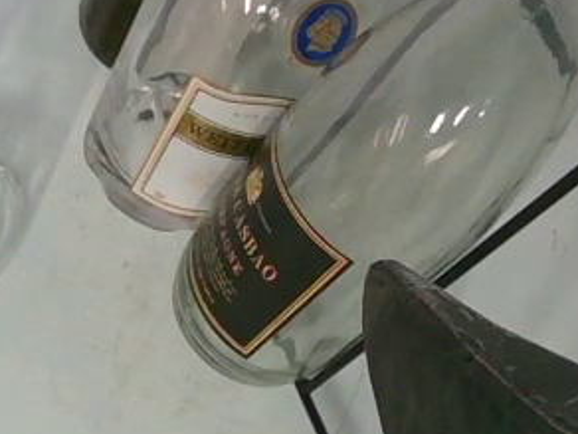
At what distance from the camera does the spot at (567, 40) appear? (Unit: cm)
~26.0 cm.

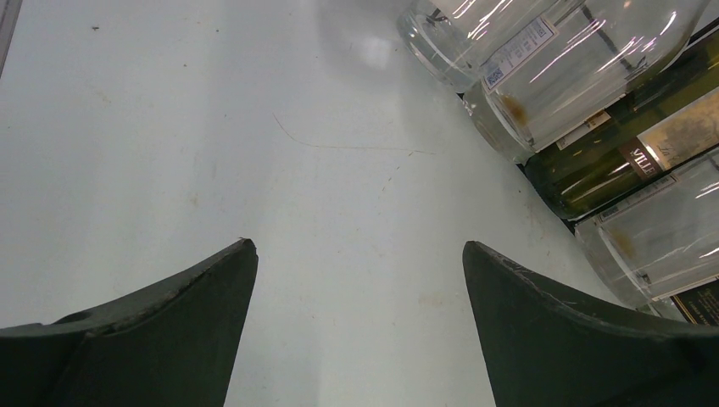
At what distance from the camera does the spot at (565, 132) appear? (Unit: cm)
~31.4 cm.

